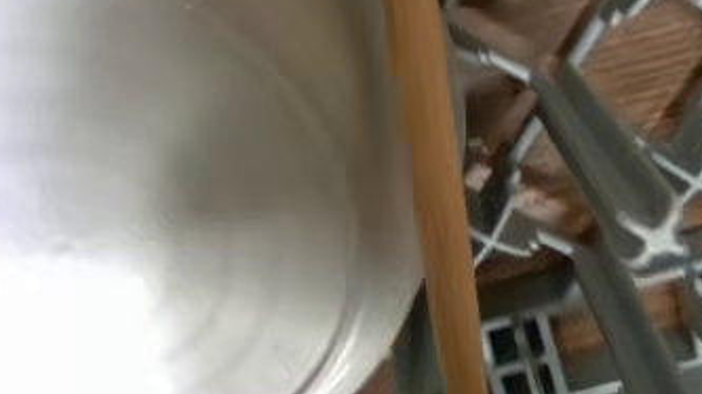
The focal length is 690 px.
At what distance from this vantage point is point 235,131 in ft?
0.302

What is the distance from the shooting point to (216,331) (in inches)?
4.11

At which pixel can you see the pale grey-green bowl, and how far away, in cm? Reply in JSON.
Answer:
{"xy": [83, 167], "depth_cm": 9.6}

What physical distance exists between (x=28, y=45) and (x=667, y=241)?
3.58 inches

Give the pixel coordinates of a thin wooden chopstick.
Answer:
(418, 123)

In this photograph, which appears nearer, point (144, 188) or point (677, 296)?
point (144, 188)

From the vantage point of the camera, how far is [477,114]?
0.186m

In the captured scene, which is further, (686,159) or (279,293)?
(686,159)

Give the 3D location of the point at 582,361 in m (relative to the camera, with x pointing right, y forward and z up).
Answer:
(0.076, 0.217, -0.054)

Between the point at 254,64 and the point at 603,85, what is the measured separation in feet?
0.406

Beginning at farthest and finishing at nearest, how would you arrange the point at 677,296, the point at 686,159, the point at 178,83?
the point at 677,296, the point at 686,159, the point at 178,83

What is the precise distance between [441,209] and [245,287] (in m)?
0.035

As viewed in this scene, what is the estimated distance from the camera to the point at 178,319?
10.4 centimetres

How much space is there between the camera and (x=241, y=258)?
0.325ft

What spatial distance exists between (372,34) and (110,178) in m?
0.040

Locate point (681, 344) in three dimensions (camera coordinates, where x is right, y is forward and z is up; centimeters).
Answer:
(10.8, 21.0, -4.9)

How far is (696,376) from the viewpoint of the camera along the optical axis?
201mm

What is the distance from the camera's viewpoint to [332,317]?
0.102 metres

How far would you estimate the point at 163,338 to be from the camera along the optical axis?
105 millimetres
